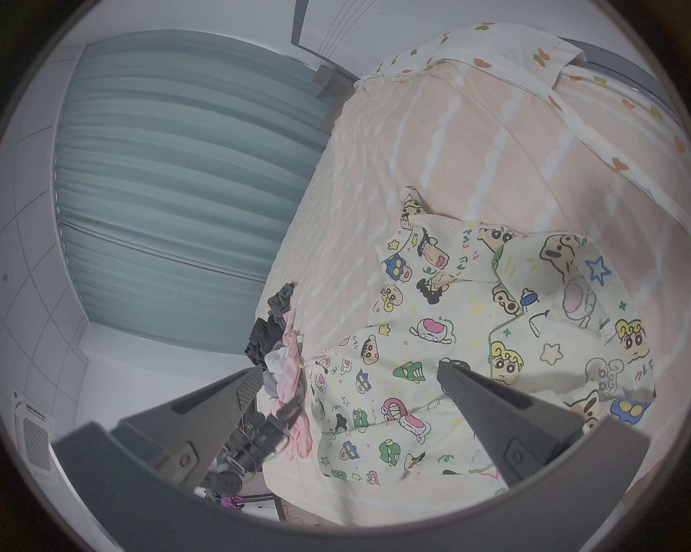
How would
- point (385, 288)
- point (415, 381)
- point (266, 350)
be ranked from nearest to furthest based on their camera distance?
point (415, 381)
point (385, 288)
point (266, 350)

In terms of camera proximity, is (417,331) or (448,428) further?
(417,331)

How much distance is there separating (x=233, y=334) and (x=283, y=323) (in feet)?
6.079

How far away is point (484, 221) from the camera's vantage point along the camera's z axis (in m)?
0.183

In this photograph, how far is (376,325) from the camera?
30.2 cm

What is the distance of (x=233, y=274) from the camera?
1601mm

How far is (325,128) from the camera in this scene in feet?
3.595

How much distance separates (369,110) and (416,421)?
588 millimetres

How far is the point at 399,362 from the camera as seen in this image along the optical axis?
260 mm

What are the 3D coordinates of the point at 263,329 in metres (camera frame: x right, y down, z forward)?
(-0.345, 0.224, 0.735)

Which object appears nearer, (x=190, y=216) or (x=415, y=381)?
(x=415, y=381)

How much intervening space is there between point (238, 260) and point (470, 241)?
68.87 inches

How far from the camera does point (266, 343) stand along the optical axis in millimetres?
689

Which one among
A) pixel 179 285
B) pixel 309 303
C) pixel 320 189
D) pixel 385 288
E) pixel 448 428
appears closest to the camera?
pixel 448 428

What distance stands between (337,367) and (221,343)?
8.289ft

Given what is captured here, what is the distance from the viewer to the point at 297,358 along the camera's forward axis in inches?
22.23

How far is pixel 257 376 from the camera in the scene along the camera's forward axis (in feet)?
0.274

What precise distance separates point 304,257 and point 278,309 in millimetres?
250

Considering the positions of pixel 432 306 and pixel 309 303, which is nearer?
pixel 432 306

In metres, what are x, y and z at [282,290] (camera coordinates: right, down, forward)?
(-0.286, 0.064, 0.825)

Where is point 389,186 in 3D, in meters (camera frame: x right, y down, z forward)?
(0.082, -0.164, 0.316)

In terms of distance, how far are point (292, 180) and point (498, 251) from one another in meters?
1.416

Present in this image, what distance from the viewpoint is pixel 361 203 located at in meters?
0.440
